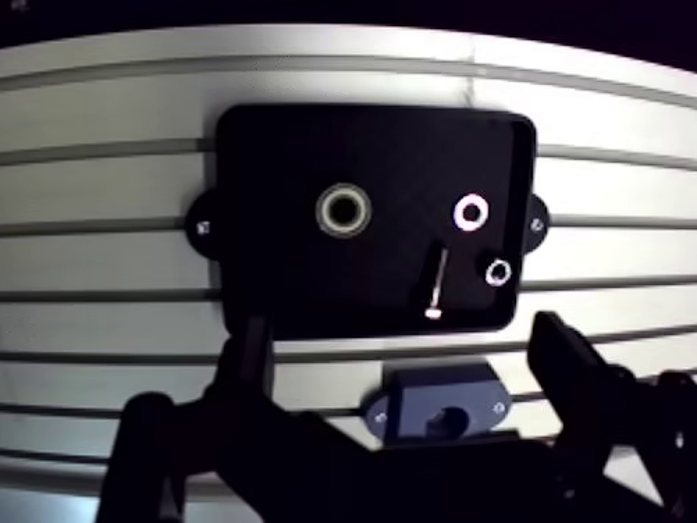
Query: Report the point-to-point distance between the pin near (433, 313) and the spot at (450, 170). Don't guess: give 'unknown' if it isn't shown.
Result: 9.4 cm
Query: How much distance lies between the black tray near (278, 152) and the spot at (93, 202), point to point? Don't guess: give 'unknown' if it isn't shown.
Result: 12.4 cm
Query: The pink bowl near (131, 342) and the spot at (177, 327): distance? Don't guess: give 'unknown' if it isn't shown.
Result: unknown
Query: Give a pixel on a blue housing, and its distance along the optical axis in centimetres. Don't guess: give 'unknown' if it isn't shown.
Result: (443, 412), 40.1 cm
Query: Give the pixel coordinates of a bearing. Don't guess: give 'unknown' if it isn't shown.
Result: (344, 210)
Query: Camera distance of the spot at (109, 277)?
Result: 33.2 cm
Query: How much distance separates the camera from the spot at (419, 398)?
Result: 36.8 cm
